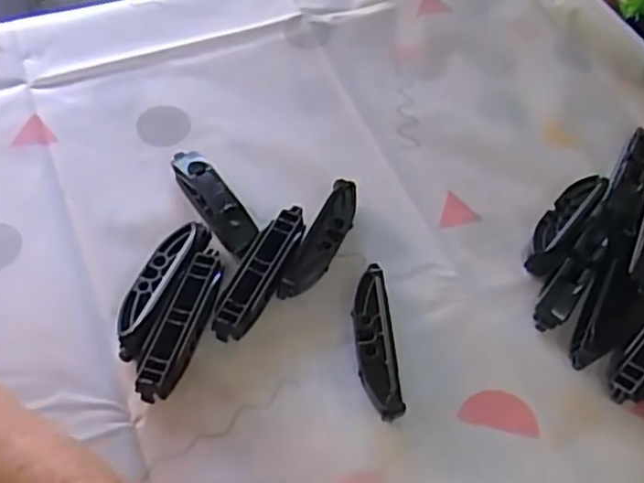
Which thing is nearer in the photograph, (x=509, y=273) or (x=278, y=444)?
(x=278, y=444)

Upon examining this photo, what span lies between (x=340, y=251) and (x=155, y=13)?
0.22 m

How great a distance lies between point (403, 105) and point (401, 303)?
14.0 cm

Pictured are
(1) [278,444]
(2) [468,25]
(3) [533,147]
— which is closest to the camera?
(1) [278,444]

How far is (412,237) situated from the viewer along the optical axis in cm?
39.2

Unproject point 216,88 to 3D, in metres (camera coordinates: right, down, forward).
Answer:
(-0.067, -0.097, 0.443)

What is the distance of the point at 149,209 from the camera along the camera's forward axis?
1.269 ft

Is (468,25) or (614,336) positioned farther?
(468,25)

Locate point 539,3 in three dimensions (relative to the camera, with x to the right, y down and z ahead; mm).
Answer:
(157, -173, 505)

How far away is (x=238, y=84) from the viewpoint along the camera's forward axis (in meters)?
0.45

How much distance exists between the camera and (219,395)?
0.33 metres

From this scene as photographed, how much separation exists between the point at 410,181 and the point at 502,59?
131 mm

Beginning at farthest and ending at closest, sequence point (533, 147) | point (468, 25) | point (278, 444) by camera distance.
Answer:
point (468, 25) → point (533, 147) → point (278, 444)

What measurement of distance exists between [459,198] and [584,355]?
0.12m

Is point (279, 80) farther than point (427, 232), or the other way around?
point (279, 80)

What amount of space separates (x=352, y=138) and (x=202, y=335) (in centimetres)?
15.3

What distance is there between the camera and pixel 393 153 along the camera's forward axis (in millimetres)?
422

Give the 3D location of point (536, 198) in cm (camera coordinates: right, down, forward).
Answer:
(12.6, -2.5, 40.9)

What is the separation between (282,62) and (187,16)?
75 millimetres

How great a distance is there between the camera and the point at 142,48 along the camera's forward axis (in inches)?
17.76

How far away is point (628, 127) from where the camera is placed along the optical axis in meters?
0.44

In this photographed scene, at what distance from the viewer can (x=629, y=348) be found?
353 mm

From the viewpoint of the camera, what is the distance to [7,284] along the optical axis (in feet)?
1.16
